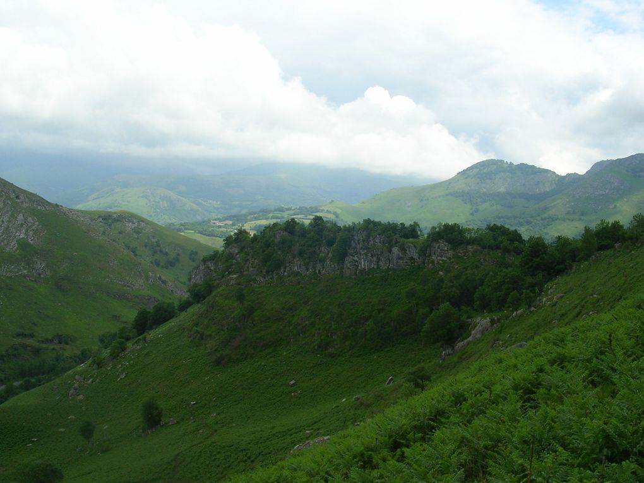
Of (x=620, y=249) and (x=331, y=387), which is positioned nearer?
(x=620, y=249)

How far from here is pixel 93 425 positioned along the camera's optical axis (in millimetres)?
78938

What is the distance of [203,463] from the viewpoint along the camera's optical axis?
53.8 metres

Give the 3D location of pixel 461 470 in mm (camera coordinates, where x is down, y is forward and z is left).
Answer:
(8195, 13164, -5001)

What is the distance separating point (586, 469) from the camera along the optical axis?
37.4 feet

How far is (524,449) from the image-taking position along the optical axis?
1324cm

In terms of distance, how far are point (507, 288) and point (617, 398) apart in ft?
187

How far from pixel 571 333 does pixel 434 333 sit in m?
37.9

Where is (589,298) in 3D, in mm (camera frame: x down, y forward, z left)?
(6816, 44156, -32071)

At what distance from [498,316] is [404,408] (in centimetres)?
4075

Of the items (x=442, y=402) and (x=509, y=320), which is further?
(x=509, y=320)

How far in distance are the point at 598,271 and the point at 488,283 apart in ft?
66.1

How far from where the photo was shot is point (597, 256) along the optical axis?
59562 mm

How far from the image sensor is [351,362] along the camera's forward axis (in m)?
75.5

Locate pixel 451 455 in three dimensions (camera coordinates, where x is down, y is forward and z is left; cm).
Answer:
(869, 1495, -527)

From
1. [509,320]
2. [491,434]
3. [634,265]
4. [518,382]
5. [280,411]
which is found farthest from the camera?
[280,411]

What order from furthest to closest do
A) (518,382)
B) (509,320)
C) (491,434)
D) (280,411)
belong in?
1. (280,411)
2. (509,320)
3. (518,382)
4. (491,434)

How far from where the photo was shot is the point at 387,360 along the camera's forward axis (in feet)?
235

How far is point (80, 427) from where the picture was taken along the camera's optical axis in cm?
7681

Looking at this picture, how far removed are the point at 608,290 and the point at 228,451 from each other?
5470 cm

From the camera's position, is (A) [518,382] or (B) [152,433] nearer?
(A) [518,382]

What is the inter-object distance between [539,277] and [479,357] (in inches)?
931

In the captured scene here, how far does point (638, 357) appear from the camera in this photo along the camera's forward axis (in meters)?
17.9
